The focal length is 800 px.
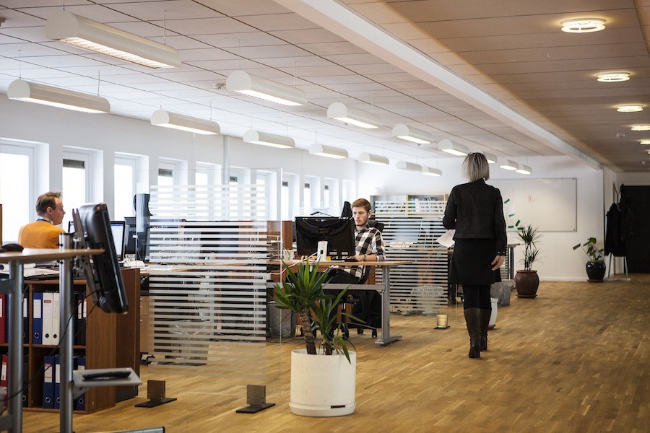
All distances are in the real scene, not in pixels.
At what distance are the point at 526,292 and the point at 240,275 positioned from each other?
28.6 feet

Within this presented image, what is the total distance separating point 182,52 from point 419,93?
10.0 ft

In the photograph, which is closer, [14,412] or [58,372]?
[14,412]

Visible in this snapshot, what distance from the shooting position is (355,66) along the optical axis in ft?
24.5

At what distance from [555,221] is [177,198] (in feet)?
43.9

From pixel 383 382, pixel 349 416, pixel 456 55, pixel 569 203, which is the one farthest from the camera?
pixel 569 203

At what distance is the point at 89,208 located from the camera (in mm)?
3523

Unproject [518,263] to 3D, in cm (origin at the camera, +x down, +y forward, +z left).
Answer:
(103, 1739, -423)

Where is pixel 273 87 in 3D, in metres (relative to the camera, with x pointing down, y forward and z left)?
(-1.10, 6.80, 0.44)

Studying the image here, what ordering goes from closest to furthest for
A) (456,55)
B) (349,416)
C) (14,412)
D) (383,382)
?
(14,412) < (349,416) < (383,382) < (456,55)

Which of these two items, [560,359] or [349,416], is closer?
[349,416]

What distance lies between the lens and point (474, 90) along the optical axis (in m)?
8.52

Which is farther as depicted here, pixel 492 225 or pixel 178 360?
pixel 492 225

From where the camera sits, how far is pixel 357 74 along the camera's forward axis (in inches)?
311

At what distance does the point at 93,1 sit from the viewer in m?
5.39

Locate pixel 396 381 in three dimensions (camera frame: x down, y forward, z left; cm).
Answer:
(116, 562, -50)

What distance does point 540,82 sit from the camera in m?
8.23

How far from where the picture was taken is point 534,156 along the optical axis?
56.0 ft

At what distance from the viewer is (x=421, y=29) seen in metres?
6.10

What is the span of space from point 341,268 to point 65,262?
4.66m

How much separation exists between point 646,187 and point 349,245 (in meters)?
15.6

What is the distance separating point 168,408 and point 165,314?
0.69 meters

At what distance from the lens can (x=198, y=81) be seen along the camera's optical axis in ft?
27.7
